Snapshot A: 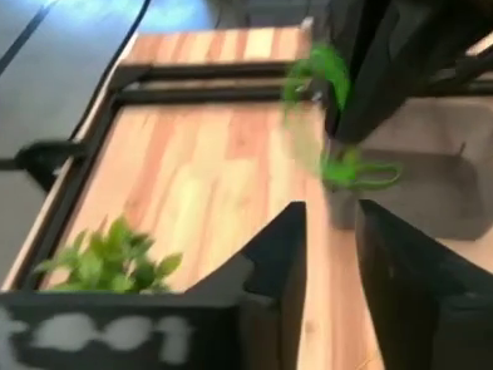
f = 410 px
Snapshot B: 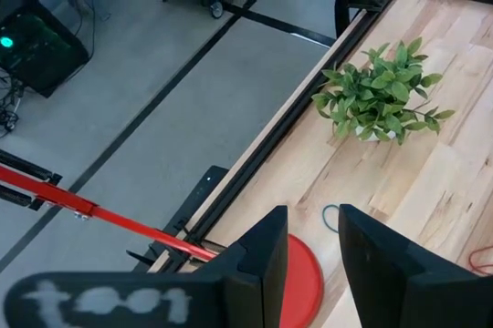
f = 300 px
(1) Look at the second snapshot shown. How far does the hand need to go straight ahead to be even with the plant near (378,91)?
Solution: 0.303 m
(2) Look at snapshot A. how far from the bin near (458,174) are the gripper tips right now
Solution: 0.440 m
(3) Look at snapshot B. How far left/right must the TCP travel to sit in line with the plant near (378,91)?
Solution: 0.107 m right
